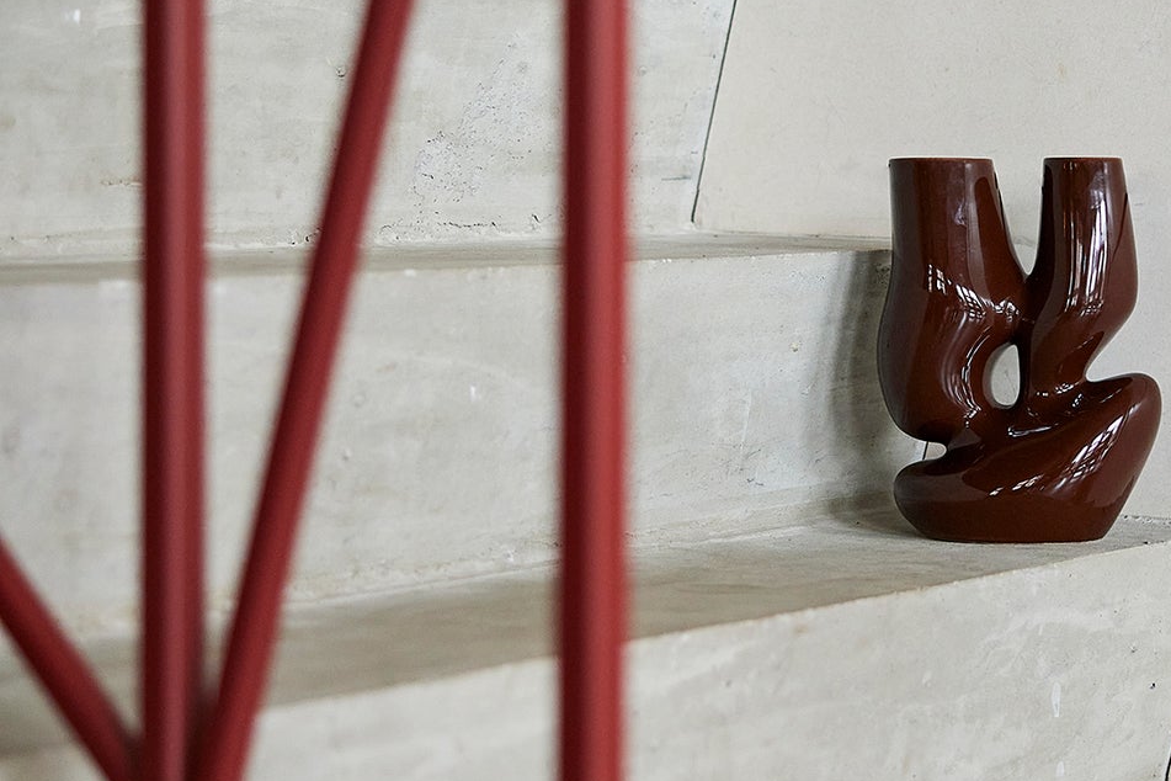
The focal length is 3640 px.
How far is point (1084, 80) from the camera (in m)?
2.54
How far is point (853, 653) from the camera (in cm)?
208.9
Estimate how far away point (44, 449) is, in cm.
187.5
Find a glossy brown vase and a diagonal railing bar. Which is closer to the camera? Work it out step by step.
Glossy brown vase: at (1049, 336), depth ≈ 238.9 cm
Diagonal railing bar: at (379, 43), depth ≈ 146.4 cm
Compare the depths: 146.4 < 238.9
Closer to the camera: diagonal railing bar
